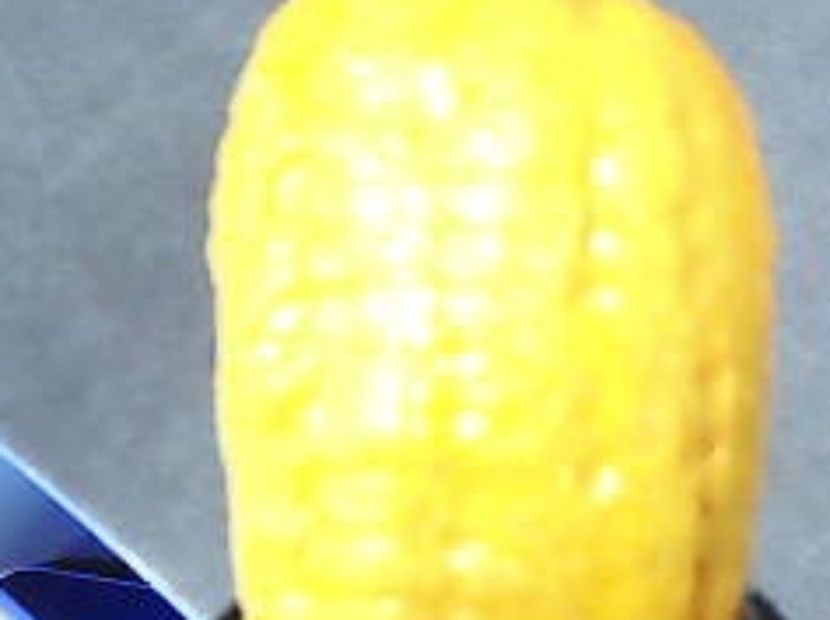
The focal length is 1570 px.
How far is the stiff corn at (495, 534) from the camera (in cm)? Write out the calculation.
True span ≈ 3.7 cm
Edge pixels: (232, 534), (751, 534)
Apparent span = 751 - 232 = 519 px
Distance = focal length · true span / apparent span = 1570 · 3.7 / 519 = 11.2 cm
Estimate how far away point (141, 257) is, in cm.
39.5
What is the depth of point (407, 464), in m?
0.103
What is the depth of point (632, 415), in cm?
10.4
